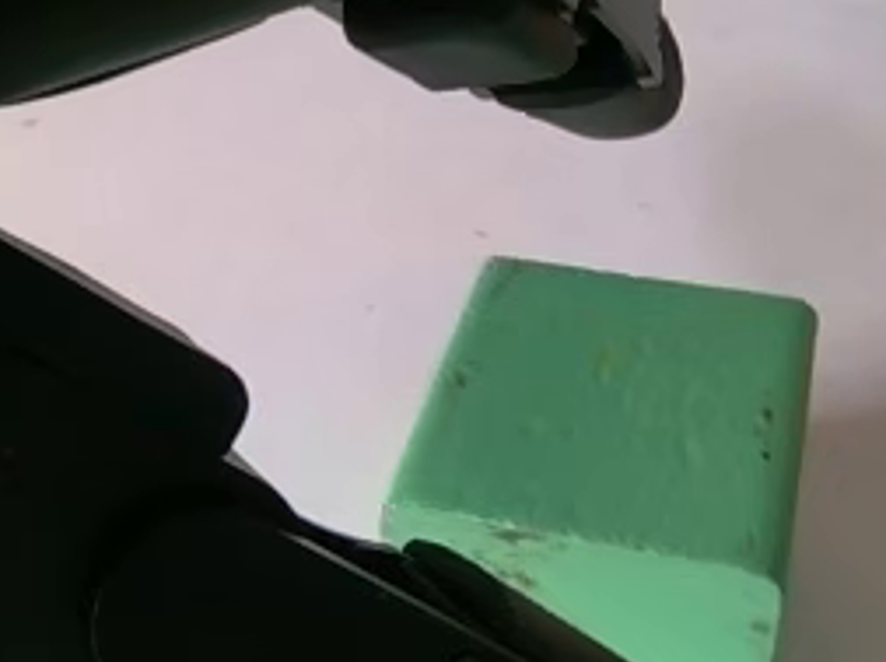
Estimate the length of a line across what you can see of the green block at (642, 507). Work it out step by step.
True size ~ 4.5 cm
Edge pixels: (398, 472), (793, 529)
Apparent size = sqrt((793 - 398)**2 + (529 - 472)**2) = 399 px
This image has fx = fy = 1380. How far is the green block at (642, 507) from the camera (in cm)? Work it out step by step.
Depth = focal length * true size / apparent size = 1380 * 4.5 / 399 = 15.6 cm
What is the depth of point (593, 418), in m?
0.167
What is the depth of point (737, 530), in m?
0.151
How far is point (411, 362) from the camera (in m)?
0.249
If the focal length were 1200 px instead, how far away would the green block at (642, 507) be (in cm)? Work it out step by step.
Depth = focal length * true size / apparent size = 1200 * 4.5 / 399 = 13.5 cm
